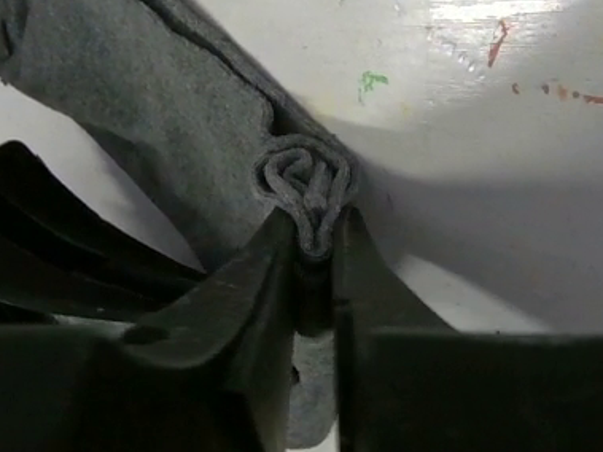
**Question:** Where does the dark grey mid-length fabric sock sit, left or right, with respect to the gripper? Use a full sentence.
**Answer:** For alignment with the dark grey mid-length fabric sock, the direction of travel is left.

**Question:** In gripper-forward terms, how far away is the dark grey mid-length fabric sock from the tips? Measure in millimeters. Use a full sentence.
**Answer:** Depth-wise, along the approach, the dark grey mid-length fabric sock lies in front of the fingers by 57 millimetres.

